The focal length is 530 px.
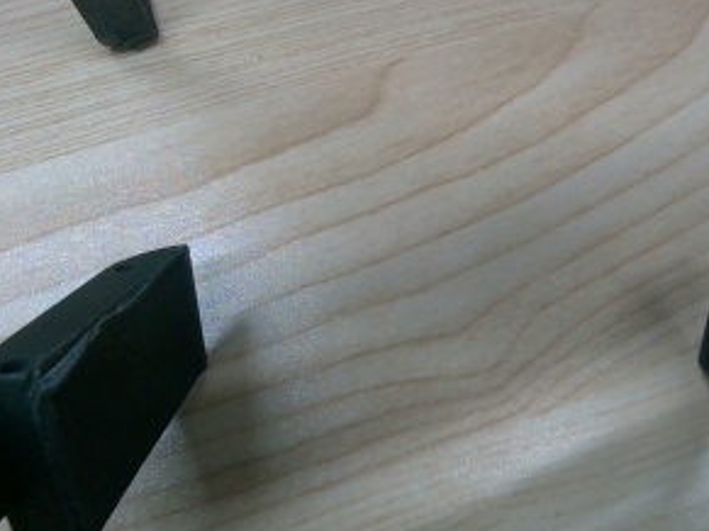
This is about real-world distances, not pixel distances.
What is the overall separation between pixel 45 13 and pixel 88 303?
13.4cm

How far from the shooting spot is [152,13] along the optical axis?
0.164 metres

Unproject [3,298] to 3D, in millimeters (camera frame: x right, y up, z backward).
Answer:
(-88, -8, -143)

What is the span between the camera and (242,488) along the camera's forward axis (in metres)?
0.127

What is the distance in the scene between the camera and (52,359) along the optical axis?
66 millimetres

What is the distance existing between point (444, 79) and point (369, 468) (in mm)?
108

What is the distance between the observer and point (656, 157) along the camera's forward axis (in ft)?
0.449

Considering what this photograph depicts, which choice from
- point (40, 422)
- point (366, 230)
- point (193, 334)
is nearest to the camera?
point (40, 422)

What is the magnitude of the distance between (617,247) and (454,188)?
4.6cm

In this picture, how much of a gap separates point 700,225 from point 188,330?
12.7cm

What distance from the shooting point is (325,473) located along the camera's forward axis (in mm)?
126

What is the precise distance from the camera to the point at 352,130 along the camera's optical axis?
0.150 meters

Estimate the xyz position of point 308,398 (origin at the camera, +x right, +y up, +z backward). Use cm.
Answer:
(-1.1, -3.3, -13.2)

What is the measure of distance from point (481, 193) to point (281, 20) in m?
0.081

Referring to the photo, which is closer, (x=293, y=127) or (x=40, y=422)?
(x=40, y=422)

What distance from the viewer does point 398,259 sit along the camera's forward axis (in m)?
0.138

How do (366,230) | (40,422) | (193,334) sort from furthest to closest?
(366,230) > (193,334) > (40,422)

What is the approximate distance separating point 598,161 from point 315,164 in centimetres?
7.8

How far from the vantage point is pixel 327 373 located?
5.23 inches

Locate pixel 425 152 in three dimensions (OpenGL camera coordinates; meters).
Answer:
(0.020, 0.031, -0.146)

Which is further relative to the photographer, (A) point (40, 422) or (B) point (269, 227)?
(B) point (269, 227)

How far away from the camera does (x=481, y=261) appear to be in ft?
0.445
